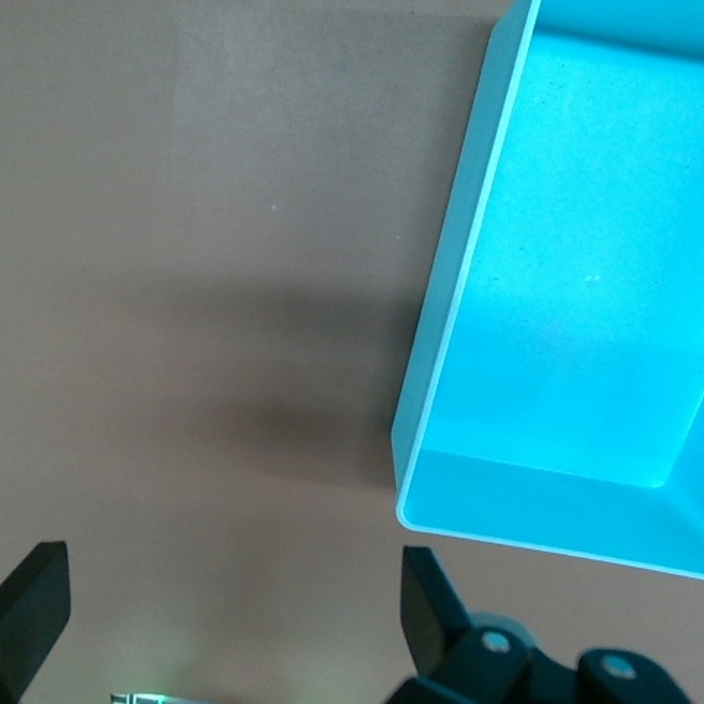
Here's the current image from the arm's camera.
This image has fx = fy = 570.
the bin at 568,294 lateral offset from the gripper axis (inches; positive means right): +8.7
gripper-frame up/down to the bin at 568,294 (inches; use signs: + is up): +2.9
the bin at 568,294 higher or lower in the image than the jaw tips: higher
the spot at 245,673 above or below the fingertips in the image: below
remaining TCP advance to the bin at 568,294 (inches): 9.7
